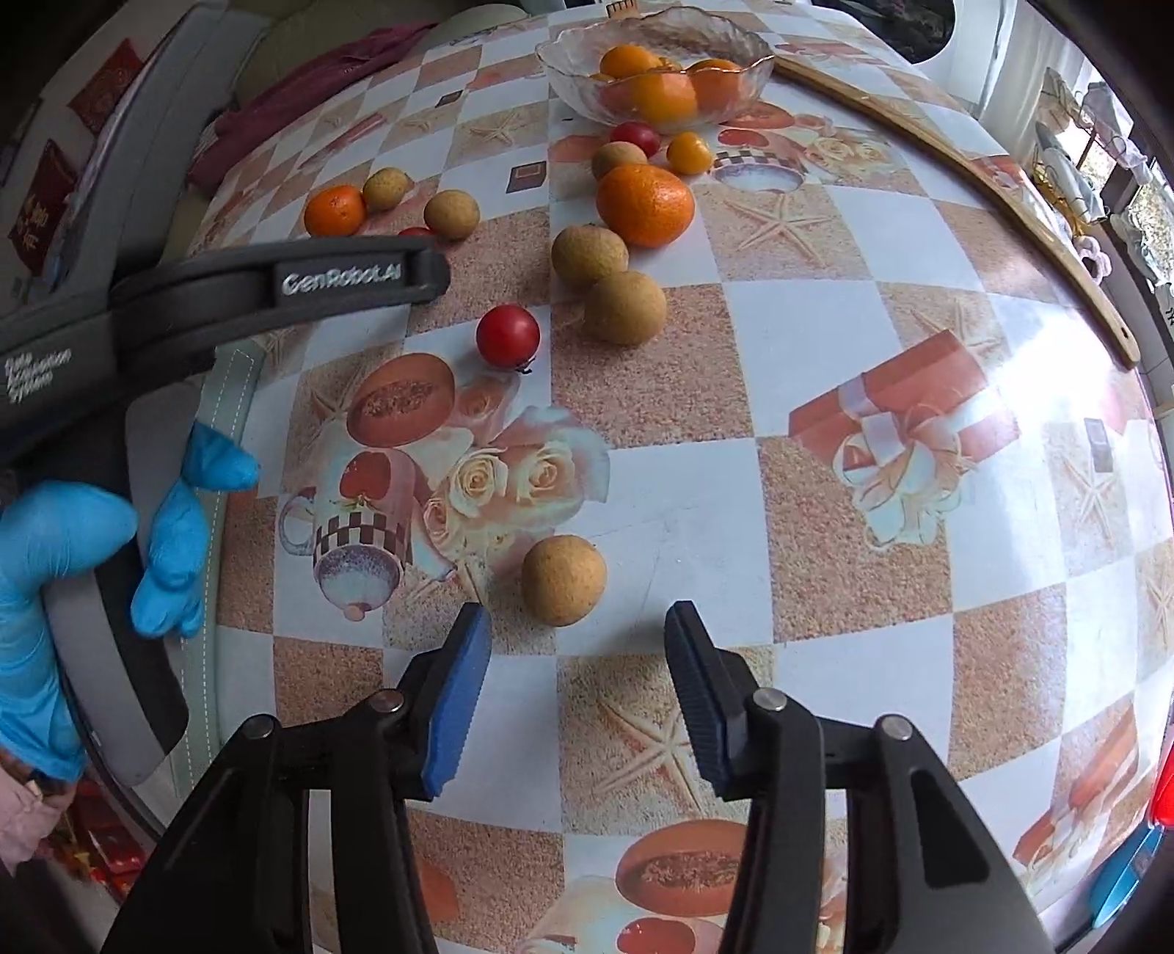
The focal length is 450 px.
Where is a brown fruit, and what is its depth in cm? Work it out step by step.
Location: (563, 579)
Opposite edges: (563, 534), (563, 627)
Size in pixels = 627 - 534 = 93 px
Real size ~ 2.5 cm
Distance = focal length * real size / size in pixels = 450 * 2.5 / 93 = 12.1 cm
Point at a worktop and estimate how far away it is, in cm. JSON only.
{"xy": [843, 352], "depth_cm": 13.2}
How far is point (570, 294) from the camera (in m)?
0.162
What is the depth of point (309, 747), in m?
0.063
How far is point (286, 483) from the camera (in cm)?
17.5
